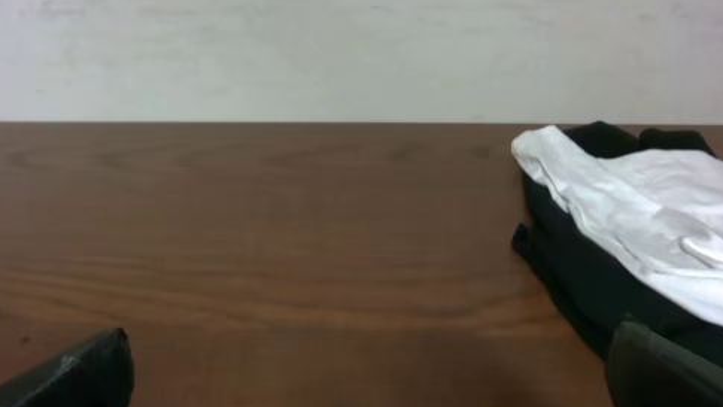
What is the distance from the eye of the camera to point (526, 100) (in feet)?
1.908

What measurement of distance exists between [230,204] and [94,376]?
1.252 feet

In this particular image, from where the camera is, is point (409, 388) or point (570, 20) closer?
point (409, 388)

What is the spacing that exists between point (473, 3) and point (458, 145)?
0.157 metres

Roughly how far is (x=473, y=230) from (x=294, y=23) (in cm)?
32.1

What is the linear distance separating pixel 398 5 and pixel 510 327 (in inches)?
14.75

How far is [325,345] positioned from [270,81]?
1.245 feet

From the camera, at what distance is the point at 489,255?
38.5cm

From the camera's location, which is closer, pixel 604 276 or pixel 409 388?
pixel 409 388

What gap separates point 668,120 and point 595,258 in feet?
1.150

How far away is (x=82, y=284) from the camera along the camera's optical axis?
1.206 feet

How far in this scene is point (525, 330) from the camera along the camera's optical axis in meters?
0.320

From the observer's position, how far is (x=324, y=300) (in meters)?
0.347

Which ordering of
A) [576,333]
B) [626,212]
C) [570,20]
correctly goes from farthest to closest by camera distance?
[570,20]
[626,212]
[576,333]

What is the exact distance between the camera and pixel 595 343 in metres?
0.302

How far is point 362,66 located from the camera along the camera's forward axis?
0.574m

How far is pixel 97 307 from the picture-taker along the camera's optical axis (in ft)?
1.134

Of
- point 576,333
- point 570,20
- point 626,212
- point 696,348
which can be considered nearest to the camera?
point 696,348

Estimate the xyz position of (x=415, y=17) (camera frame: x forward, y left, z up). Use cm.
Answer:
(53.9, -6.1, 21.1)

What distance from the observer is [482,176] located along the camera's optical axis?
49.0 cm

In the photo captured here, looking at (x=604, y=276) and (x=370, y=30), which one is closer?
(x=604, y=276)

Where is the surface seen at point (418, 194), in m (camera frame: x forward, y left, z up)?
(0.465, -0.055, 0.009)

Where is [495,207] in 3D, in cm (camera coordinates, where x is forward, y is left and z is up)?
(44.1, -12.3, -0.4)
